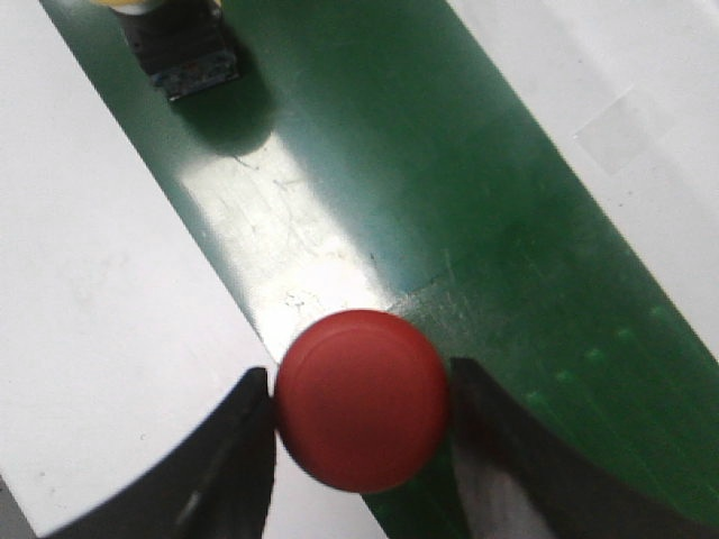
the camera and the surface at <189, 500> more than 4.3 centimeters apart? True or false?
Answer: true
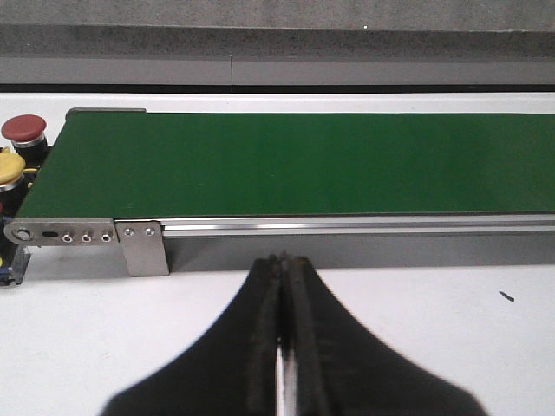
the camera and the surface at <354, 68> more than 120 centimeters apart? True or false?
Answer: false
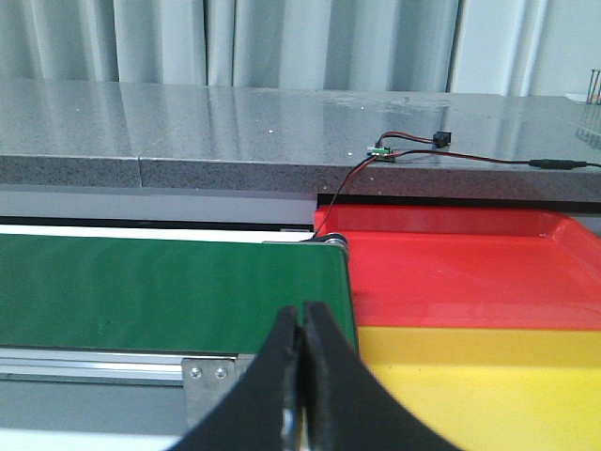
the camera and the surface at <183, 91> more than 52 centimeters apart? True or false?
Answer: true
